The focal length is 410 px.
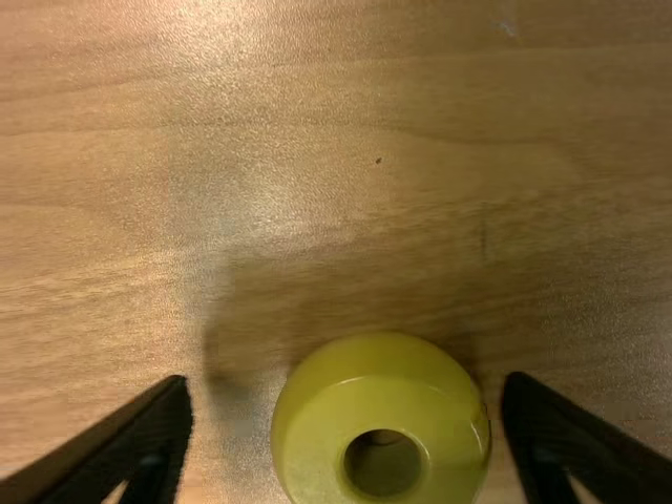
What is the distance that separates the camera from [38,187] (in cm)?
9.5

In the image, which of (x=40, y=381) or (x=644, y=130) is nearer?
(x=644, y=130)

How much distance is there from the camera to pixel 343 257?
0.095 m

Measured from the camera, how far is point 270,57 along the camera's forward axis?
0.283ft

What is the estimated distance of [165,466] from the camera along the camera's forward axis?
70mm

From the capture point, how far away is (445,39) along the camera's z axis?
8.4cm

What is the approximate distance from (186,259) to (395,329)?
0.052m

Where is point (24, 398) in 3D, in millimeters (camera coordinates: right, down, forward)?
(-84, 40, 108)

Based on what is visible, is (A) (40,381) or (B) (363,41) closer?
(B) (363,41)

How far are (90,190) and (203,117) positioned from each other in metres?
0.032

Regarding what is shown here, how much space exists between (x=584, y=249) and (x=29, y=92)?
129mm

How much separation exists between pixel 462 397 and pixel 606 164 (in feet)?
0.192

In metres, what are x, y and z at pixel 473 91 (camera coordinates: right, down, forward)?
(0.028, -0.033, 0.086)

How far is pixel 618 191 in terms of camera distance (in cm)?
8.9

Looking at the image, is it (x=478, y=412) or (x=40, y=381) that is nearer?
(x=478, y=412)

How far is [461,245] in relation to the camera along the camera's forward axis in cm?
9.3

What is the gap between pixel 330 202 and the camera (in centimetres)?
9.2

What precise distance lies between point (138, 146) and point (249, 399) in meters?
0.067

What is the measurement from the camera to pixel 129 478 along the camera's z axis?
0.198 ft

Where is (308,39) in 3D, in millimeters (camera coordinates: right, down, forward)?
(-7, -44, 85)

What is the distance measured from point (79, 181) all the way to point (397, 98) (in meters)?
0.075
